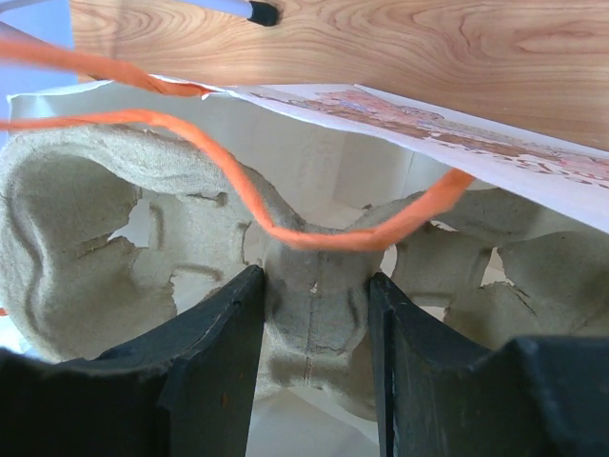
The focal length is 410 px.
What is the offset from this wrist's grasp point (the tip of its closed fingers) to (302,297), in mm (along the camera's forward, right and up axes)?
(-15, -5, -5)

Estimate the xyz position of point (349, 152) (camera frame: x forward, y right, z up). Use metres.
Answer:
(0.377, 0.042, 0.070)

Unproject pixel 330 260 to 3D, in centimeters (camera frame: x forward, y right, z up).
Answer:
(12.7, 0.8, -1.0)

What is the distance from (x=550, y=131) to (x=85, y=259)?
0.990 feet

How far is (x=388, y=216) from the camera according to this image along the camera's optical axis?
0.125 metres

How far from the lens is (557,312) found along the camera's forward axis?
13.6cm

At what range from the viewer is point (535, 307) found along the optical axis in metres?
0.140

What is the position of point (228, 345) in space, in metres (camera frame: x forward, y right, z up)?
(0.099, -0.018, -0.028)

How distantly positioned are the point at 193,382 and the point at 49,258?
0.315 feet

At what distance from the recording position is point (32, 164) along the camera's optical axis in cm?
12.9

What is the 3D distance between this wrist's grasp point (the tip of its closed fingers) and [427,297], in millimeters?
42

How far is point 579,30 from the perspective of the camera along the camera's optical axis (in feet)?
0.856

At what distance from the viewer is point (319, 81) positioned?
37.9cm

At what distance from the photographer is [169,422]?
2.58 inches

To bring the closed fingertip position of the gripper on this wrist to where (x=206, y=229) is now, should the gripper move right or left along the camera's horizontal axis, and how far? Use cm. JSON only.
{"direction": "left", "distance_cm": 4.0}

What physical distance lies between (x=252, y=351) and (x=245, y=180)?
52 millimetres

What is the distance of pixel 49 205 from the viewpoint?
139mm

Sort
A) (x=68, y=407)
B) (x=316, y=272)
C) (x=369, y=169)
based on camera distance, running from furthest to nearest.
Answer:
(x=369, y=169) > (x=316, y=272) > (x=68, y=407)

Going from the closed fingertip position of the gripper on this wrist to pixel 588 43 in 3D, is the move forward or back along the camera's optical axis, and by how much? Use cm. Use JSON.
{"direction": "forward", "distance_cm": 11.1}

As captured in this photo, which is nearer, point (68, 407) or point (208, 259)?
point (68, 407)

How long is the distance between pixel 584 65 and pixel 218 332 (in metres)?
0.305

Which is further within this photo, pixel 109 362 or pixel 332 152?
pixel 332 152

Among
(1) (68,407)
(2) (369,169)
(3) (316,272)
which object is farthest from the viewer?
(2) (369,169)

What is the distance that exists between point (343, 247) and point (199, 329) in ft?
0.164

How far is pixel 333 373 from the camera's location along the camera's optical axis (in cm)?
14.6

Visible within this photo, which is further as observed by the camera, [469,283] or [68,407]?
[469,283]
